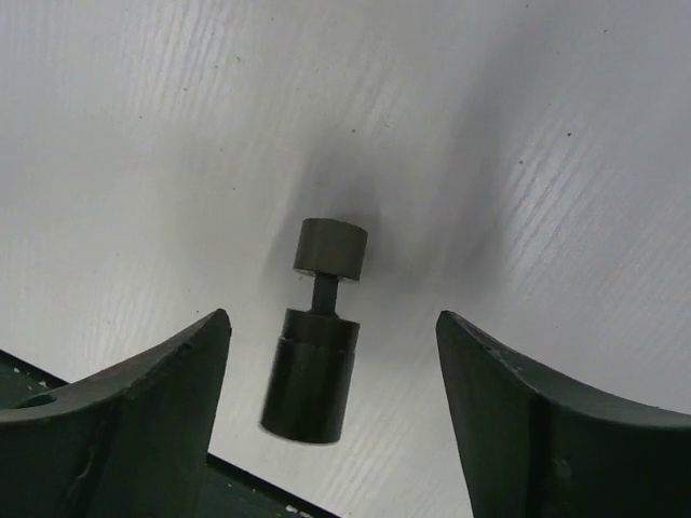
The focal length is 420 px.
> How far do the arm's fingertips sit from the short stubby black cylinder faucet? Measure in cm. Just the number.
1.4
